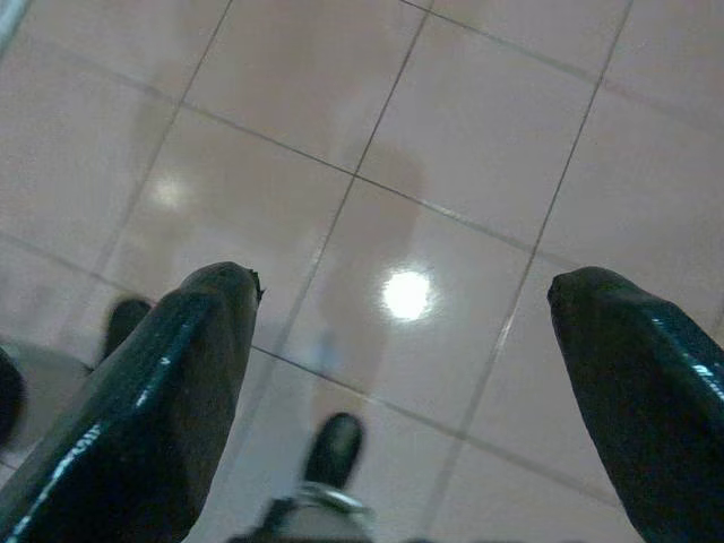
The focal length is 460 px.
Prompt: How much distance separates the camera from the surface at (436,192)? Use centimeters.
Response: 69.1

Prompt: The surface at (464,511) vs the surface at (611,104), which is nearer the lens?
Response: surface at (464,511)

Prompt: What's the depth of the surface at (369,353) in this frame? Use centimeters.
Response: 65.6

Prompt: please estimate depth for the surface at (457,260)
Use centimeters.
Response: 68.0

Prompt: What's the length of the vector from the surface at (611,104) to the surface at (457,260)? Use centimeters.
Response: 36.3

